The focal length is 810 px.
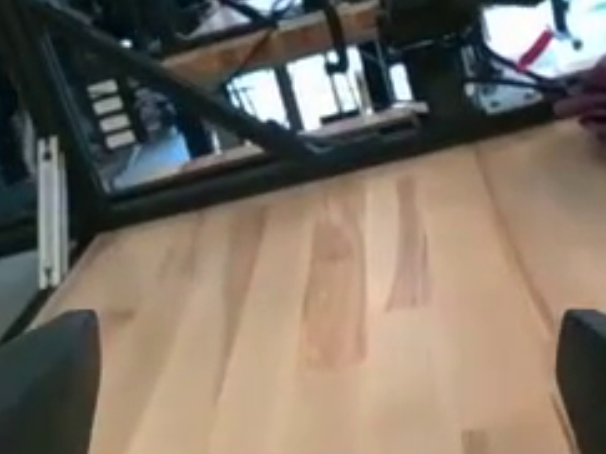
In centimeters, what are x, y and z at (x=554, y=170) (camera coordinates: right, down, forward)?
(19.2, -4.3, 62.8)

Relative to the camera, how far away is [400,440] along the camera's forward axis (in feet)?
1.273

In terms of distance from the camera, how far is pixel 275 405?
0.444 meters

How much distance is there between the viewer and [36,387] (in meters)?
0.081

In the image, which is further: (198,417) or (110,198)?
(110,198)

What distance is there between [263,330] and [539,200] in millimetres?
221

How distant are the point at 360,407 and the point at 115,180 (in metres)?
0.512

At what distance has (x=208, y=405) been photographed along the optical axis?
0.464 m

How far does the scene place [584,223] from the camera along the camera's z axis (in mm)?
532

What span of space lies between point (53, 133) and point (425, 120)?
1.187 ft

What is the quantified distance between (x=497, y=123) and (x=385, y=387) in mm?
393

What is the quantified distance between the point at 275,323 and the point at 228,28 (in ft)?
5.007

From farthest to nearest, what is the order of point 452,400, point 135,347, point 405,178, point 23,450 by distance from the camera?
point 405,178
point 135,347
point 452,400
point 23,450

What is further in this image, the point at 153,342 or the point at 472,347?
the point at 153,342

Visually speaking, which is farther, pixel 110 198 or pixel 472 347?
pixel 110 198

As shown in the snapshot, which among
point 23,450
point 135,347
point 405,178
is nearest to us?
point 23,450

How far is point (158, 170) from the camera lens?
889 millimetres

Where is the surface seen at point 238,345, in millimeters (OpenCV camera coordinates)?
(-42, 76, 521)

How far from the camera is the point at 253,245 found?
26.46 inches

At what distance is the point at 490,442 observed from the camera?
0.368m

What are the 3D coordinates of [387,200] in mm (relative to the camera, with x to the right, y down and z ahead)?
(70, -22, 677)

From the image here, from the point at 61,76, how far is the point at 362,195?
32.4cm

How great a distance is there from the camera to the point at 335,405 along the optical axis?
16.83 inches
